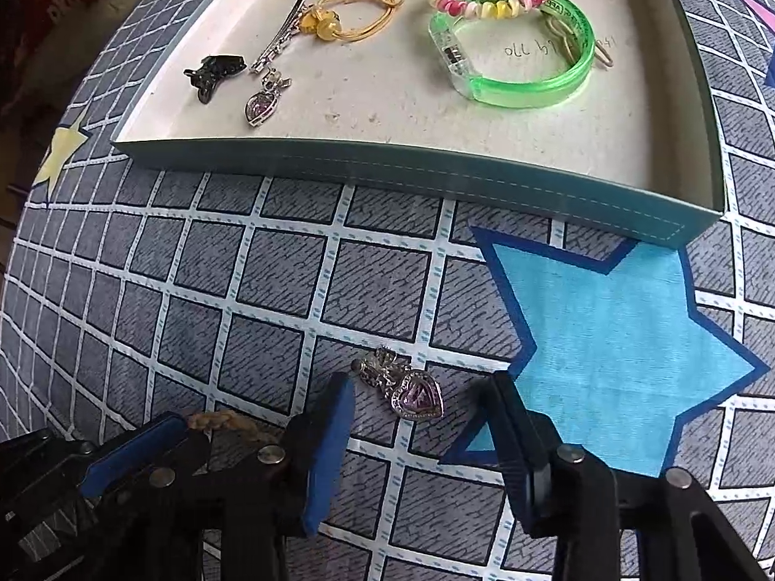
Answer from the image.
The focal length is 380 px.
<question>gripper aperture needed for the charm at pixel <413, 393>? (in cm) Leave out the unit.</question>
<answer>1.5</answer>
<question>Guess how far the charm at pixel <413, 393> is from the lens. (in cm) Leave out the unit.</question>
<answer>12.7</answer>
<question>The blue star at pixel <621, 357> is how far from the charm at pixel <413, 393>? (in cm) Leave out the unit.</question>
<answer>7.6</answer>
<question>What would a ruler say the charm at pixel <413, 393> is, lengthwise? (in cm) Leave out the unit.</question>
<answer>3.3</answer>
